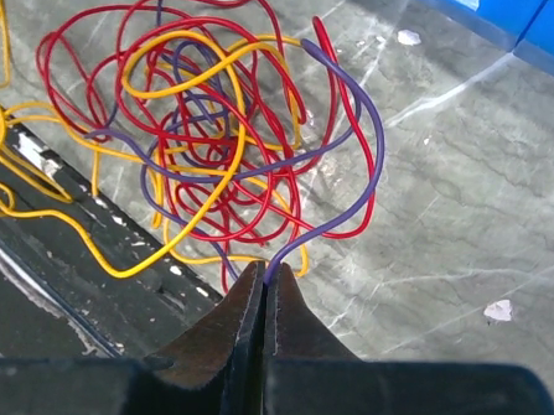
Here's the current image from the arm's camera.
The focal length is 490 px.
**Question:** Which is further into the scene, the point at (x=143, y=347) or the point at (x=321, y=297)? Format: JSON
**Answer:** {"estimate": "point at (x=143, y=347)"}

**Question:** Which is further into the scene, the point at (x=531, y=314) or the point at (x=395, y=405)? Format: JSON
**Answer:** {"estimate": "point at (x=531, y=314)"}

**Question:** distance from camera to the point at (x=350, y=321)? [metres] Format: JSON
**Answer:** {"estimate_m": 0.201}

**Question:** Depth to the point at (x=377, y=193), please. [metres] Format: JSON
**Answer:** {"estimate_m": 0.189}

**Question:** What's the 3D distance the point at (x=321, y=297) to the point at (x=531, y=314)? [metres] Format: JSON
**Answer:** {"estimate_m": 0.080}

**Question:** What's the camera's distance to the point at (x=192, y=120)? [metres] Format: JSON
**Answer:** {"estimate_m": 0.204}

